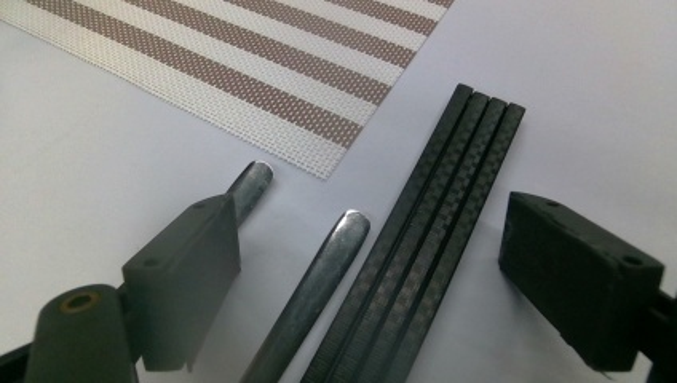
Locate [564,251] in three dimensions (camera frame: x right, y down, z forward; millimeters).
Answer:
(45, 12, 68)

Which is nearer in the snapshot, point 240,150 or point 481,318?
point 481,318

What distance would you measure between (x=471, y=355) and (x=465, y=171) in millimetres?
53

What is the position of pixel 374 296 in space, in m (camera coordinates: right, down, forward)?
(0.010, 0.029, 0.094)

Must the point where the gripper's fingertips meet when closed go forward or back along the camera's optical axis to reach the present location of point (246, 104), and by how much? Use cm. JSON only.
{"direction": "forward", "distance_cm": 2.0}

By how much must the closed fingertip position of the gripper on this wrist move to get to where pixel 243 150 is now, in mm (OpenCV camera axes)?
(-42, -21, 10)

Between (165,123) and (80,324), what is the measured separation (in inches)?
3.70

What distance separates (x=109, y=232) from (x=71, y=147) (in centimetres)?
4.1

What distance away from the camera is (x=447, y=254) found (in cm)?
9.8

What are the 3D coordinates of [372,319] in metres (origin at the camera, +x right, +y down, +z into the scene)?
(0.009, 0.034, 0.091)

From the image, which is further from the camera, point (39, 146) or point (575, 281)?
point (39, 146)

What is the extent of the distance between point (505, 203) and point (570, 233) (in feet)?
0.149

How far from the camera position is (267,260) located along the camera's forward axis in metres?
0.104

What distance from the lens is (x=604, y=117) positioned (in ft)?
0.415

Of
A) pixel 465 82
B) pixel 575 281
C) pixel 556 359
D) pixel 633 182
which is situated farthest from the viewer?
pixel 465 82

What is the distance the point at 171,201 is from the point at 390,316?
0.255 feet

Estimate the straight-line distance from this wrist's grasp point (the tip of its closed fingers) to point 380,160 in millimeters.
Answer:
19

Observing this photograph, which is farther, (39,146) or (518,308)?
(39,146)

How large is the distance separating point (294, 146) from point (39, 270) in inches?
3.42

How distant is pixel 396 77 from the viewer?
0.137 m

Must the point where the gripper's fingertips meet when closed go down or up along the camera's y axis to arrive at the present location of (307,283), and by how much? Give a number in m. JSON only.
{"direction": "down", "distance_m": 0.020}

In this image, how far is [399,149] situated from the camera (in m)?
0.121

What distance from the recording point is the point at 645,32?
0.148 meters

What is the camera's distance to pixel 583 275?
63 millimetres

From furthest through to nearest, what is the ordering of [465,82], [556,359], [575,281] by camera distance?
[465,82]
[556,359]
[575,281]

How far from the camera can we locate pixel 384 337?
3.49 inches

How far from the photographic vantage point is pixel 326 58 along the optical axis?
0.143m
